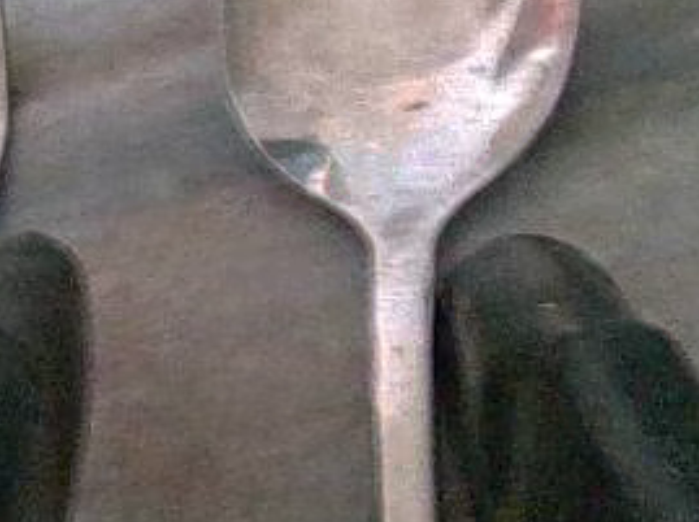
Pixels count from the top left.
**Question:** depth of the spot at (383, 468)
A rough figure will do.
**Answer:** about 9 centimeters

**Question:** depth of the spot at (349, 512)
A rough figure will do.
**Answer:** about 9 centimeters

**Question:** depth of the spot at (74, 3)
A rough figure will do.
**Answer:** about 13 centimeters

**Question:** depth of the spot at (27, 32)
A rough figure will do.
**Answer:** about 13 centimeters

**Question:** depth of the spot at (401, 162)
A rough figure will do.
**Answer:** about 11 centimeters

